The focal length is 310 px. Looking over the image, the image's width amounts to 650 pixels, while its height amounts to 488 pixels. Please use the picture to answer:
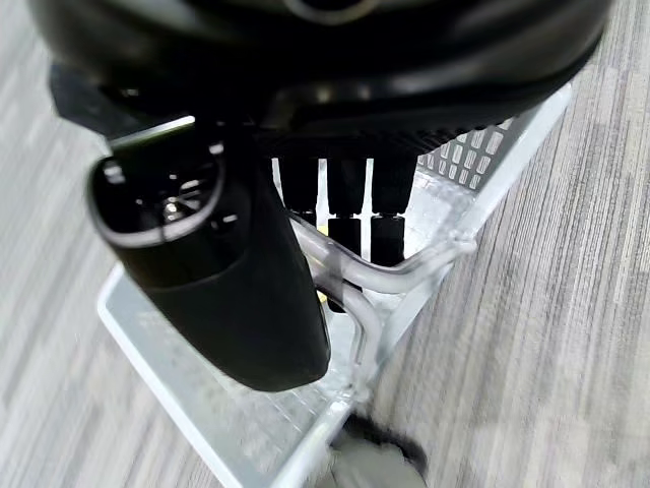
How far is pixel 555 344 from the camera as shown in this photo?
0.532 metres

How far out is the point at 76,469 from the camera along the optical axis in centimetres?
64.1

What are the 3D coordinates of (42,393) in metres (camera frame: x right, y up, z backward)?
(-0.644, -0.323, -0.696)

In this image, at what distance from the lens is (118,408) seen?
2.150 ft

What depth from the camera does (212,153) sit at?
5.1 centimetres

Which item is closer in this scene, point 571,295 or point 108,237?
point 108,237

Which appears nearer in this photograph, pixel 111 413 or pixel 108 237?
pixel 108 237

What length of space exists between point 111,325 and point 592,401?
2.330 feet

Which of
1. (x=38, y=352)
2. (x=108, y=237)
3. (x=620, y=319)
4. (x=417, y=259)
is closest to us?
(x=108, y=237)

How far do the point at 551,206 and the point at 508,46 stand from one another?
2.229 feet

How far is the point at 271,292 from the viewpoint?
0.060 meters

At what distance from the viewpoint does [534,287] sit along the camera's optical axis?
1.829 feet

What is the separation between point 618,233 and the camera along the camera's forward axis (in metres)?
0.554

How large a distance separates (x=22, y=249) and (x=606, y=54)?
1.458m

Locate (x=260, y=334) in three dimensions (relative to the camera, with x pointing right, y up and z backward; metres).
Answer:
(-0.013, -0.017, -0.064)

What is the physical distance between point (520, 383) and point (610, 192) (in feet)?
1.301

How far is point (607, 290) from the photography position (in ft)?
1.759

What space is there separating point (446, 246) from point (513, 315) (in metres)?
0.513

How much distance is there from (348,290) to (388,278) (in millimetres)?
15

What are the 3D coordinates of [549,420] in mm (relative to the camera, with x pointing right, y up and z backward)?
(378, -278, -507)

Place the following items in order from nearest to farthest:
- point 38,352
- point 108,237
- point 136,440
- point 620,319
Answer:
point 108,237 → point 620,319 → point 136,440 → point 38,352

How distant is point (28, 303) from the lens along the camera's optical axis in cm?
76.0
